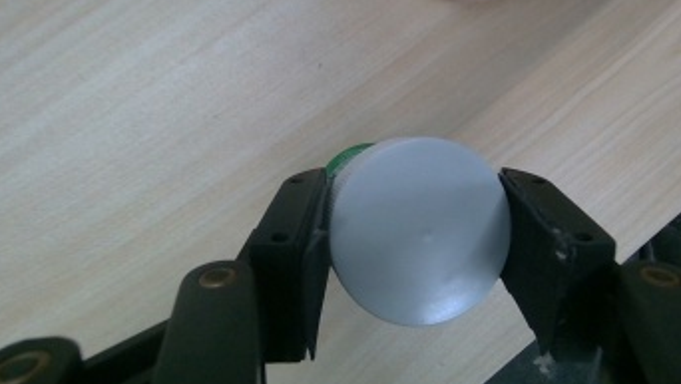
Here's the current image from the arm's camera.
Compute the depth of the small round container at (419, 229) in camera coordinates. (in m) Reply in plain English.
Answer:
Along the camera's viewing axis, the small round container at (419, 229) is 0.08 m out.
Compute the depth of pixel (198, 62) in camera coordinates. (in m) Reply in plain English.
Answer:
Along the camera's viewing axis, pixel (198, 62) is 0.16 m out.
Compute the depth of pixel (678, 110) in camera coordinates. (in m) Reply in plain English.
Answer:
Along the camera's viewing axis, pixel (678, 110) is 0.20 m out.
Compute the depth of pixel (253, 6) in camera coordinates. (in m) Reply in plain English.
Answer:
Along the camera's viewing axis, pixel (253, 6) is 0.16 m out.
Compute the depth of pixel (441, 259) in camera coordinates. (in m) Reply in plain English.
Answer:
Along the camera's viewing axis, pixel (441, 259) is 0.08 m out.
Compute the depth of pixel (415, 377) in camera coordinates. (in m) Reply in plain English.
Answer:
Along the camera's viewing axis, pixel (415, 377) is 0.20 m out.
